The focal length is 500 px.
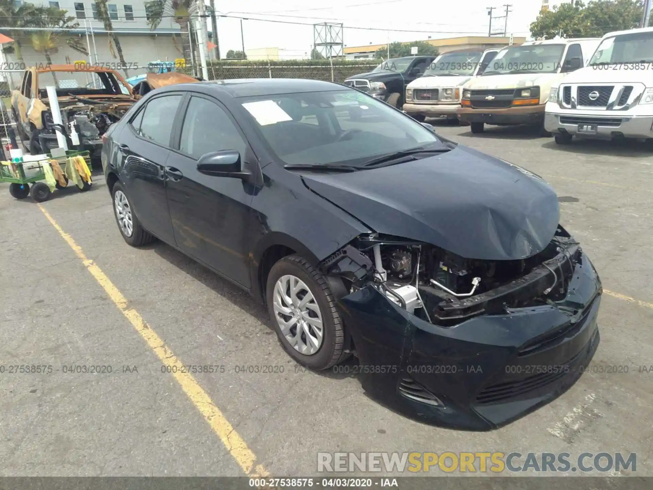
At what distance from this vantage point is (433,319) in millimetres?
2514

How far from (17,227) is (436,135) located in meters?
5.48

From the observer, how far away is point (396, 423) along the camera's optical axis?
271 centimetres

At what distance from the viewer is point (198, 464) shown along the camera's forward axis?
98.1 inches

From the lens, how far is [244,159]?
3.38 meters

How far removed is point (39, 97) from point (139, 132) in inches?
283

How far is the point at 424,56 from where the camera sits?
665 inches

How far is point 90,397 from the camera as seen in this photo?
3.02 meters

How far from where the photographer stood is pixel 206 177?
3.69 meters

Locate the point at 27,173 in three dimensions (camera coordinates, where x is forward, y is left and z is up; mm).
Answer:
(7785, 4654, 1107)

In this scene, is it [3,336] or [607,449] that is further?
[3,336]

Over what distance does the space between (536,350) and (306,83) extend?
9.59ft

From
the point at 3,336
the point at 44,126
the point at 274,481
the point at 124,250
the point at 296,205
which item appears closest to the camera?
the point at 274,481

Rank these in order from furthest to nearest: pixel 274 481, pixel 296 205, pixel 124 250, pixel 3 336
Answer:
1. pixel 124 250
2. pixel 3 336
3. pixel 296 205
4. pixel 274 481

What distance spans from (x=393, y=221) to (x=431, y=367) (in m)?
0.78

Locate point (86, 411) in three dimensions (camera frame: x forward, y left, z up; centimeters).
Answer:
(290, 139, -97)

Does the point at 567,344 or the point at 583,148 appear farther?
the point at 583,148

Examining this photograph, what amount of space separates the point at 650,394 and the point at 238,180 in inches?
111

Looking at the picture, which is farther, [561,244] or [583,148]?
[583,148]

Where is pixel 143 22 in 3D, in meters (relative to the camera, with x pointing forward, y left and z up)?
(45.50, 16.66, 20.15)

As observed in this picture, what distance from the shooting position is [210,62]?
2734cm

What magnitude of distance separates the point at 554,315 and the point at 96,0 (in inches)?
1864

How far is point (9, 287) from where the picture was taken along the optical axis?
462cm
